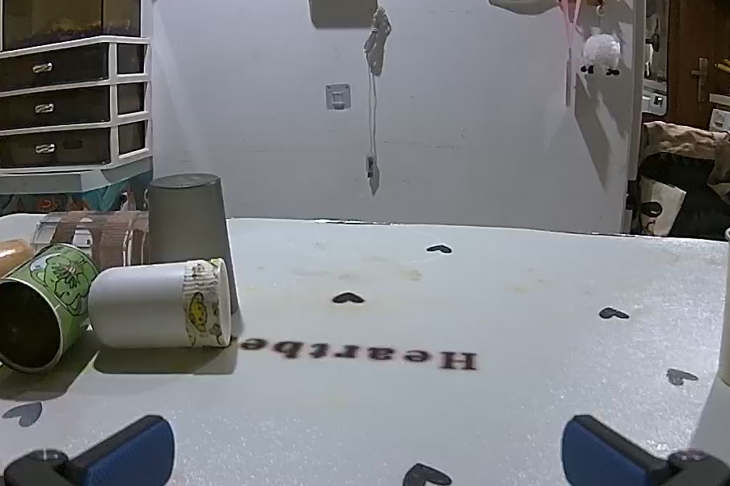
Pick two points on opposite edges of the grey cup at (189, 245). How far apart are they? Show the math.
Real size ~ 6.6 cm
Edge pixels: (147, 250), (229, 241)
Size in the image = sqrt((229 - 147)**2 + (250 - 241)**2) = 82 px
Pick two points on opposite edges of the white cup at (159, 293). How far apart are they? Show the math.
Real size ~ 5.9 cm
Edge pixels: (159, 264), (160, 348)
Size in the image = sqrt((160 - 159)**2 + (348 - 264)**2) = 84 px
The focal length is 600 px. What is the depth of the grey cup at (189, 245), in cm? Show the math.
Depth = focal length * real size / size in the image = 600 * 6.6 / 82 = 48.3 cm
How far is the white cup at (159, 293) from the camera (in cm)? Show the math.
Depth = focal length * real size / size in the image = 600 * 5.9 / 84 = 42.1 cm
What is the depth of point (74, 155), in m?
1.162
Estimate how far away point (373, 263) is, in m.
0.606
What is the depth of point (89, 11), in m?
1.097
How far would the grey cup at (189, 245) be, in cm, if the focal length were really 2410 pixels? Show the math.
Depth = focal length * real size / size in the image = 2410 * 6.6 / 82 = 194.0 cm
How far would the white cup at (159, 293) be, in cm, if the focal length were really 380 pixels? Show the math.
Depth = focal length * real size / size in the image = 380 * 5.9 / 84 = 26.7 cm
